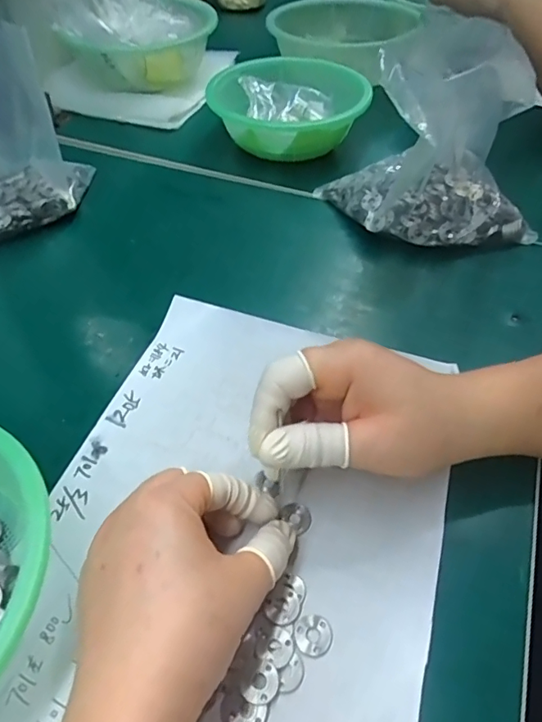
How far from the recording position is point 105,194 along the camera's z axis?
1.539ft

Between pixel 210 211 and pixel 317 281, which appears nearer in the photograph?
pixel 317 281

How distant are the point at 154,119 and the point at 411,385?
485 mm

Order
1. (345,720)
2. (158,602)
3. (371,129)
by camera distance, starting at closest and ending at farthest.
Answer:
(158,602), (345,720), (371,129)

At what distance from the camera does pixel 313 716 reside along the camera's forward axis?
209mm

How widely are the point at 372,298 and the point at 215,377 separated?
13.7 centimetres

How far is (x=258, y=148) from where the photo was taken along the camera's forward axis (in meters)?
0.48

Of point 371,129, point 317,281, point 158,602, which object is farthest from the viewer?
point 371,129

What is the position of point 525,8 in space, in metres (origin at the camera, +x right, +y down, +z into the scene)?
(0.260, -0.360, 0.503)

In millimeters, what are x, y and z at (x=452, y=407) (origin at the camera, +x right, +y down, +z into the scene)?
(85, 22, 230)

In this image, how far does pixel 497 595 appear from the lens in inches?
9.77

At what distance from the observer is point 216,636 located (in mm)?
177

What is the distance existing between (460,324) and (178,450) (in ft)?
0.74

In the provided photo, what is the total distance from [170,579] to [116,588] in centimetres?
2.1

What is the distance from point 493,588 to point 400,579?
5.1 cm

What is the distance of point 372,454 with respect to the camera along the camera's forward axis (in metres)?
0.23

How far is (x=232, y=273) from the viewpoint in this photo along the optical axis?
403 millimetres

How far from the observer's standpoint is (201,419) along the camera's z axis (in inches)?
12.16

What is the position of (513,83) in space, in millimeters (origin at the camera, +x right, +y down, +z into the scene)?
(249, -284, 505)

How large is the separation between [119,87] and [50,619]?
0.56 m

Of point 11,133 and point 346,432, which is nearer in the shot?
point 346,432

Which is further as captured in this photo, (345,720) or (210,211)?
(210,211)

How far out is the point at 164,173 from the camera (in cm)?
48.9
